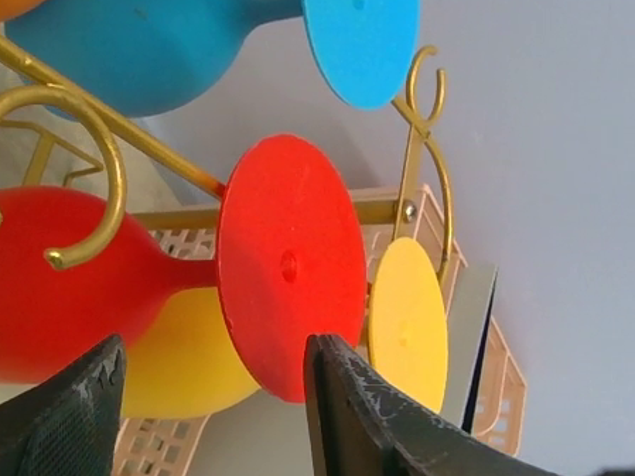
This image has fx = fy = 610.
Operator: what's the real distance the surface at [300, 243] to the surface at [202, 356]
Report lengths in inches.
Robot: 3.9 in
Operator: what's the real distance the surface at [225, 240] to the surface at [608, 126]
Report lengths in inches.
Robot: 13.8 in
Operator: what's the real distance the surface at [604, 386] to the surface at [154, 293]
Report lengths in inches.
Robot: 22.4 in
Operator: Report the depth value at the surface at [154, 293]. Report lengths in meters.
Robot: 0.202 m
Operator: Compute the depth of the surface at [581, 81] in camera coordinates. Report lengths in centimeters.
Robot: 39.8 cm
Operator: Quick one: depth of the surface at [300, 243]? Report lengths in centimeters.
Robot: 17.7 cm
